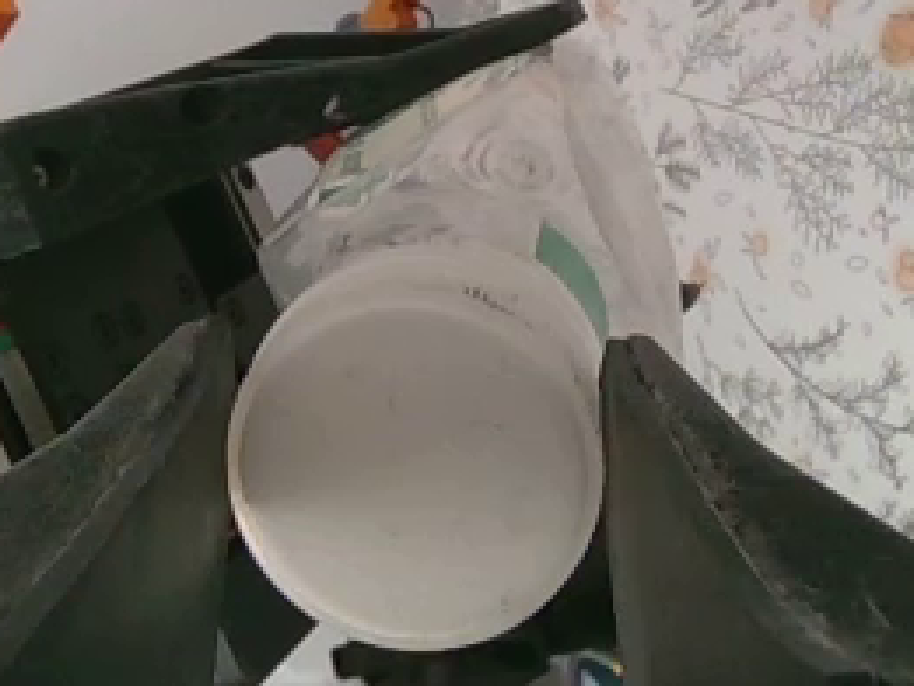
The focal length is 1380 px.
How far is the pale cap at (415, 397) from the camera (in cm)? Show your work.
Real size ≈ 4.2 cm
Endpoints: (410, 652), (419, 243)
Size in the image = √((419 − 410)² + (652 − 243)²) = 409 px
Depth = focal length × real size ÷ size in the image = 1380 × 4.2 ÷ 409 = 14.2 cm
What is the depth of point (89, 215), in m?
0.239
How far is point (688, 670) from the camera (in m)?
0.102
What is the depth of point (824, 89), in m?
0.518
